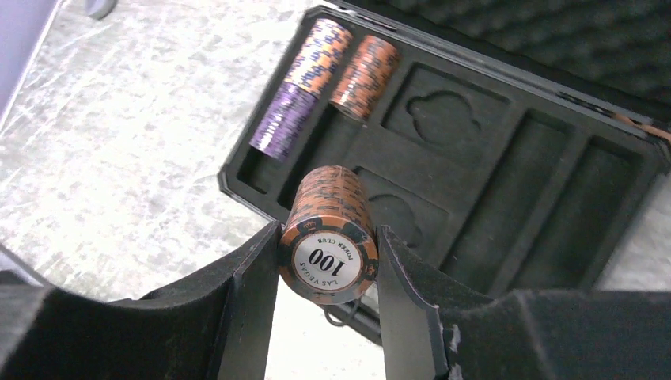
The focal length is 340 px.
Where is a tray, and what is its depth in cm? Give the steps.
Location: (497, 161)
Edge pixels: (276, 73), (643, 200)
Size in pixels = √((643 - 276)² + (200 - 73)²) = 388 px
Real size ≈ 32.4 cm
Depth = focal length × real size / size in pixels = 340 × 32.4 / 388 = 28.4 cm
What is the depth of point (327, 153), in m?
0.337
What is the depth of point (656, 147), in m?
0.253
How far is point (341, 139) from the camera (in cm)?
33.4
